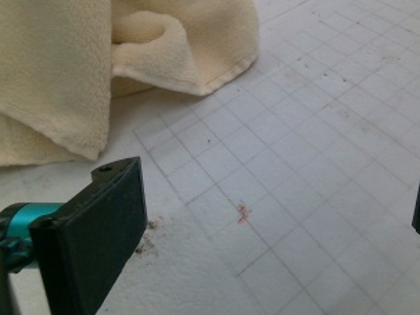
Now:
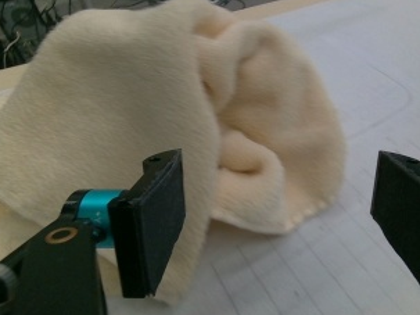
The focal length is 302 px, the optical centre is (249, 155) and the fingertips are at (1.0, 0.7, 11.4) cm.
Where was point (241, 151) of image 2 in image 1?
[144, 21]
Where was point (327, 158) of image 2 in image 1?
[236, 23]
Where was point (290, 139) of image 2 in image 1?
[198, 10]
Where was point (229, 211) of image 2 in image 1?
[129, 67]
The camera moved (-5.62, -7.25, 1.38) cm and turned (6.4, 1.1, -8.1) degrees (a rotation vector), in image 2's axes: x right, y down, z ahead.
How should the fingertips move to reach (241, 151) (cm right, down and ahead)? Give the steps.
In image 1: (144, 21)
Lens distortion: small
Corrected for the turn = (144, 21) rotated by (-6.4, -1.1, 8.1) degrees = (159, 46)
Disparity in y = 46 − 151 = -105 px
Pixels from centre = 46 − 155 = -109 px
Depth = (focal length × move down − pixels from centre × move ahead) ÷ disparity = (302 × (-7.25) − (-109) × 1.38) ÷ (-105) = (-2189.5 − (-150.42)) ÷ (-105) = -2039.08 ÷ (-105) = 19.4 cm
Right of the camera = (x − centre x) × depth ÷ focal length = (241 − 249) × 19.4 ÷ 302 = -0.5 cm
Down from the camera = (y − centre y) × depth ÷ focal length = (151 − 155) × 19.4 ÷ 302 = -0.3 cm
From the fingertips = (right, down, depth) − fingertips = (-0.5, -0.3, 19.4) − (1.0, 0.7, 11.4) = (-1.5, -1.0, 8.0) cm
Between the fingers? no
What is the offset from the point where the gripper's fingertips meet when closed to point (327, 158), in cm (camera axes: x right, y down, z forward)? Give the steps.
In image 1: (236, 23)
Lens distortion: small
Corrected for the turn = (236, 23) rotated by (-6.4, -1.1, 8.1) degrees = (247, 60)
Disparity in y = 60 − 158 = -98 px
Pixels from centre = 60 − 155 = -95 px
Depth = (focal length × move down − pixels from centre × move ahead) ÷ disparity = (302 × (-7.25) − (-95) × 1.38) ÷ (-98) = (-2189.5 − (-131.1)) ÷ (-98) = -2058.4 ÷ (-98) = 21.0 cm
Right of the camera = (x − centre x) × depth ÷ focal length = (327 − 249) × 21.0 ÷ 302 = 5.4 cm
Down from the camera = (y − centre y) × depth ÷ focal length = (158 − 155) × 21.0 ÷ 302 = 0.2 cm
From the fingertips = (right, down, depth) − fingertips = (5.4, 0.2, 21.0) − (1.0, 0.7, 11.4) = (4.4, -0.5, 9.6) cm
Between the fingers? no
